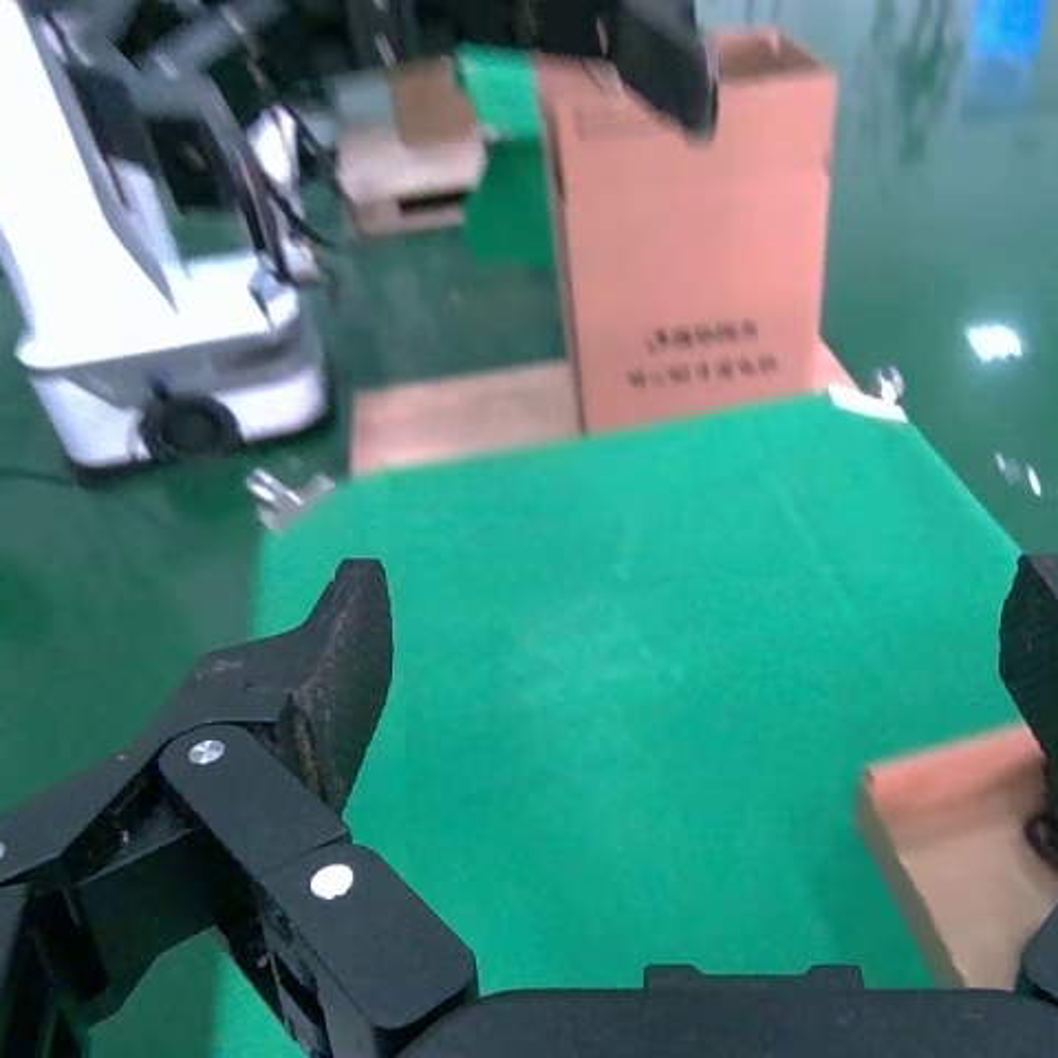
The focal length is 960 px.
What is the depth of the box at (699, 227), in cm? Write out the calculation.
Real span ≈ 40.4 cm
Opposite edges: (555, 245), (826, 212)
Apparent span = √((826 - 555)² + (245 - 212)²) = 273 px
Depth = focal length · real span / apparent span = 960 · 40.4 / 273 = 142.1 cm
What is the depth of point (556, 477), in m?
0.860
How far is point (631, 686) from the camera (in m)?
0.664
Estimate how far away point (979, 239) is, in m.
2.469
